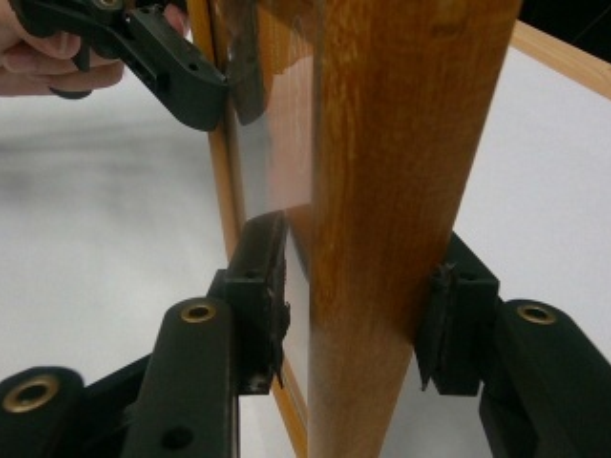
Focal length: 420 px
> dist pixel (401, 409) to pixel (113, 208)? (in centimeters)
Around 21.3 cm.
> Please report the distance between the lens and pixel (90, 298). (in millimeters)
The camera is 226 mm from pixel (90, 298).
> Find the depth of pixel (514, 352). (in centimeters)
That's 6.3 cm.
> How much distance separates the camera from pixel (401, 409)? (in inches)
It's roughly 7.1 in from the lens.
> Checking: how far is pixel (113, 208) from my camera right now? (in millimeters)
About 273 mm.
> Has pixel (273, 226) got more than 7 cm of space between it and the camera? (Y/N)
Y
